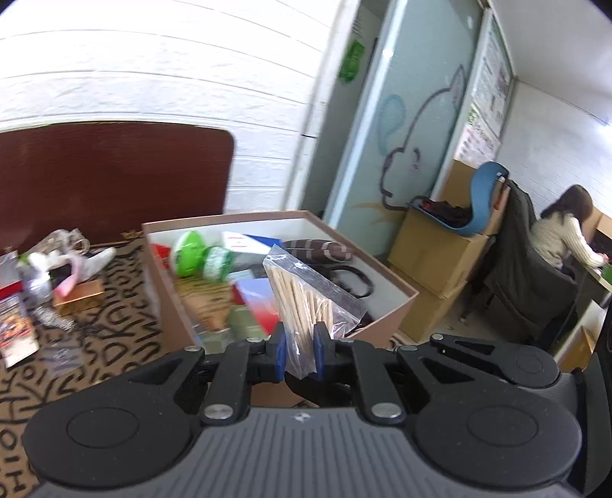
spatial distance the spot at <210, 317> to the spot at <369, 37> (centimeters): 223.6
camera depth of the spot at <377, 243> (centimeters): 119.2
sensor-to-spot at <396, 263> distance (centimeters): 123.5
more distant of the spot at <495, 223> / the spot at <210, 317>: spot at <495, 223>
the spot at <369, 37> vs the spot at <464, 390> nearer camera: spot at <464, 390>
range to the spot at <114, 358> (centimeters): 28.3
